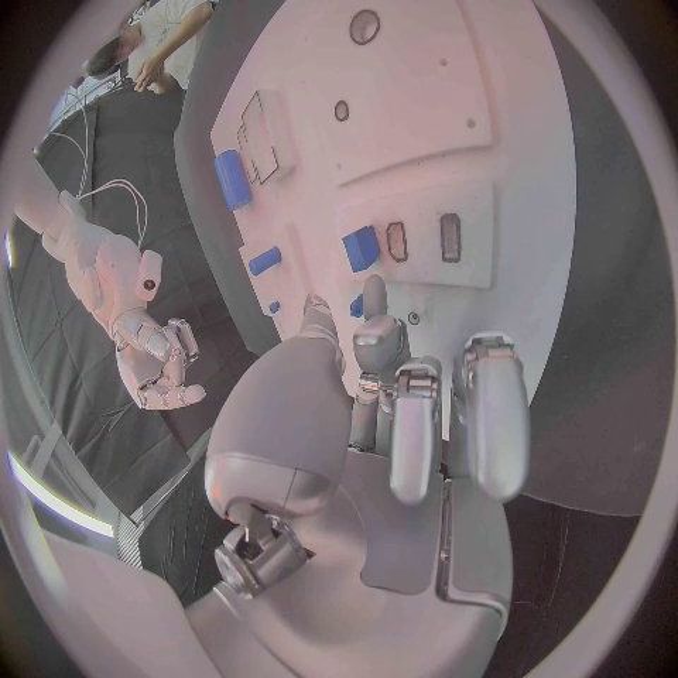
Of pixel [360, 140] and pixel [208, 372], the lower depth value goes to pixel [360, 140].
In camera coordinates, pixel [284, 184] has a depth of 168 mm.
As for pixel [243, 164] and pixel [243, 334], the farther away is pixel [243, 334].
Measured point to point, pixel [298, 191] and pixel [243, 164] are 104 mm apart.
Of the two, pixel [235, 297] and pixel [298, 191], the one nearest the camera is pixel [298, 191].
